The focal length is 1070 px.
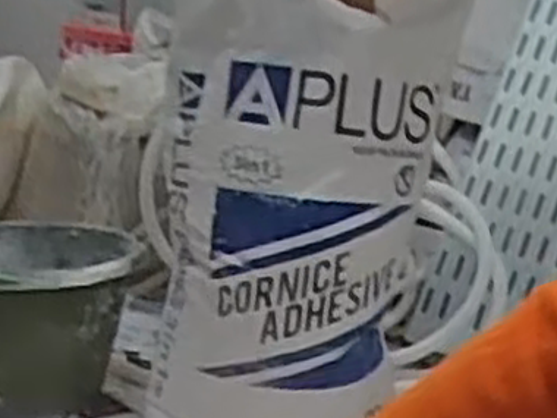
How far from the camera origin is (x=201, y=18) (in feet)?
3.269

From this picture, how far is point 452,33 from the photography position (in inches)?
40.02

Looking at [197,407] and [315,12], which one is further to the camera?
[197,407]

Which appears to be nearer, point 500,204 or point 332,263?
point 332,263

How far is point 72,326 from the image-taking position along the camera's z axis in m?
1.092

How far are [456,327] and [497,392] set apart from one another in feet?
2.985

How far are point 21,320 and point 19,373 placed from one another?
3.35 inches

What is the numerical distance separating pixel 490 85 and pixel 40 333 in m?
0.624

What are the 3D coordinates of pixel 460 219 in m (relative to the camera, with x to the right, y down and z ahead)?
(0.219, 0.013, 1.277)

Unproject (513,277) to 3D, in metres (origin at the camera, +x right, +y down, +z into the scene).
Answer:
(0.274, 0.081, 1.233)

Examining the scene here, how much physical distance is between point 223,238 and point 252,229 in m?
0.032

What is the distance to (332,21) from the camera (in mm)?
916

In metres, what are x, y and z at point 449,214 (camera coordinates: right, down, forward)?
(0.206, 0.007, 1.283)

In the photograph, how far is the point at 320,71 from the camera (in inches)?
37.05

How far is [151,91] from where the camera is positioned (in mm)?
1403

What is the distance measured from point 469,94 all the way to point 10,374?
2.142 ft

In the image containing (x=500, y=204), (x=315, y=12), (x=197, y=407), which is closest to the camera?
(x=315, y=12)

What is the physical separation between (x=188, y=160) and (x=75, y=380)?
0.292 meters

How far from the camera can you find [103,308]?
1.095m

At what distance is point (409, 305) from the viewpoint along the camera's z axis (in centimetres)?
133.0

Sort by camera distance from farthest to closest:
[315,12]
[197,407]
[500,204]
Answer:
1. [500,204]
2. [197,407]
3. [315,12]

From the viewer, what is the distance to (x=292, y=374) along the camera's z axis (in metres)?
0.981

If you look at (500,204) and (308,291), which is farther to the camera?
(500,204)
